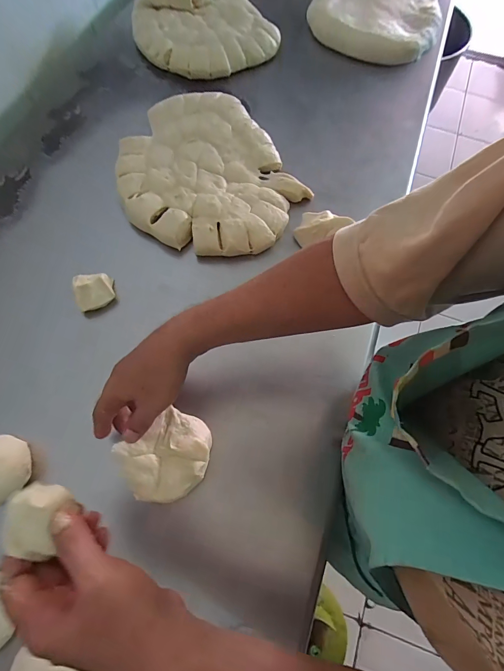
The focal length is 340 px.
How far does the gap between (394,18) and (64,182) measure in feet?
2.436

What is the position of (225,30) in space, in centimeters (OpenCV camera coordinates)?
(-5.2, -58.6, 64.5)

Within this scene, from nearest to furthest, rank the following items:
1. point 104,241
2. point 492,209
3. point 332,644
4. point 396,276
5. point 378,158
point 492,209 < point 396,276 < point 104,241 < point 378,158 < point 332,644

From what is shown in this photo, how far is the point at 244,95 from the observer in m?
0.647

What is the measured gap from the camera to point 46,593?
23.4 cm

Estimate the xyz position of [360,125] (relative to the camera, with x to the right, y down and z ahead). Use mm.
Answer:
(205, -398, 636)

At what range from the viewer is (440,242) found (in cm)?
22.0

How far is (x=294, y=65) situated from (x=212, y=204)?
0.428m

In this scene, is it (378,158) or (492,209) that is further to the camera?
(378,158)

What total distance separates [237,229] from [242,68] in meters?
0.425

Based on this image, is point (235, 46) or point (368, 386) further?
point (235, 46)

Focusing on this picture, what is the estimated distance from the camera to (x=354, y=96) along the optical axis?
658mm

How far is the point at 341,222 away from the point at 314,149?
8.15 inches

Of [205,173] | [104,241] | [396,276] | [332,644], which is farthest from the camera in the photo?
[332,644]

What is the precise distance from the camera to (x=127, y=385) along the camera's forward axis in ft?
1.023

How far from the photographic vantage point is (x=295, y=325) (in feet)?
1.013

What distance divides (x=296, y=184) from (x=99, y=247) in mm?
314

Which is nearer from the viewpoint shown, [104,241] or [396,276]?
[396,276]

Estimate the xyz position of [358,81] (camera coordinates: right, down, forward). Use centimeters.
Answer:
(21.6, -51.8, 68.5)

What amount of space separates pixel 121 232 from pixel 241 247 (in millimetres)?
182

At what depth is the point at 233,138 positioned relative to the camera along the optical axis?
0.558m

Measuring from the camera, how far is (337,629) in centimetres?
92.3

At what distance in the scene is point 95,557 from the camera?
0.229 metres
